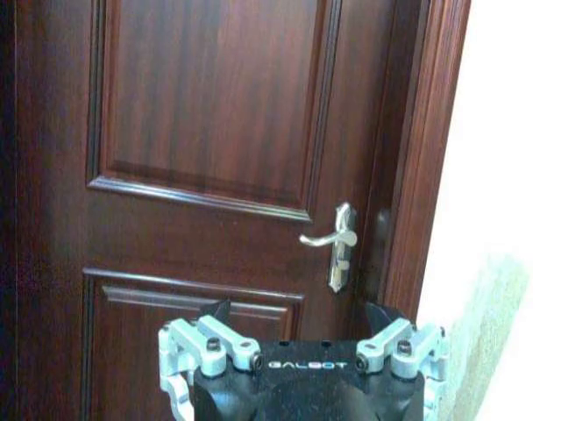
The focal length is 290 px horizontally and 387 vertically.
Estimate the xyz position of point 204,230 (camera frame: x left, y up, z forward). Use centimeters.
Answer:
(16.2, -2.3, 57.2)

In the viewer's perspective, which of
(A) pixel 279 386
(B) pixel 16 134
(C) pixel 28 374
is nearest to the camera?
(A) pixel 279 386

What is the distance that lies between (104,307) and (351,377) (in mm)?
596

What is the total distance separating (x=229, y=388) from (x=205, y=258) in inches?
19.02

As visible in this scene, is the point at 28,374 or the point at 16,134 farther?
the point at 28,374

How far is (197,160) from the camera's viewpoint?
21.91 inches

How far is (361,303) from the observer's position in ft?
1.935

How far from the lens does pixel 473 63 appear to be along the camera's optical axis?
1.661 feet

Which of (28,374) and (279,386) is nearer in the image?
(279,386)

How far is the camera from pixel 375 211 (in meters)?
0.569

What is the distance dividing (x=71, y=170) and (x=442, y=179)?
690 millimetres

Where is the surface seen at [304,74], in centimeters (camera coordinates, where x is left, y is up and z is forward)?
(-3.8, 20.8, 56.3)

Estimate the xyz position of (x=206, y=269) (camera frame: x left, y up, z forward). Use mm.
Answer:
(161, -83, 581)

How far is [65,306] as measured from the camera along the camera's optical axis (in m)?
0.554

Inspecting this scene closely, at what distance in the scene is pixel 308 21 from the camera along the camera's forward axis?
552 millimetres

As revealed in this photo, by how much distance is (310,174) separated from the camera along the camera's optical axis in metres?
0.588

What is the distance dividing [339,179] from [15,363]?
27.22 inches

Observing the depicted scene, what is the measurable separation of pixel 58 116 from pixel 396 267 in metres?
0.647

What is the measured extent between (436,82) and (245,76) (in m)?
0.343

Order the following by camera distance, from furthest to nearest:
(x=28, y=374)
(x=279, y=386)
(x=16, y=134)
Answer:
(x=28, y=374), (x=16, y=134), (x=279, y=386)

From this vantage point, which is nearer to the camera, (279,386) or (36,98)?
(279,386)

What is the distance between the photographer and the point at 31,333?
0.552m

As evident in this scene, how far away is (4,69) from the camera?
47.0 centimetres
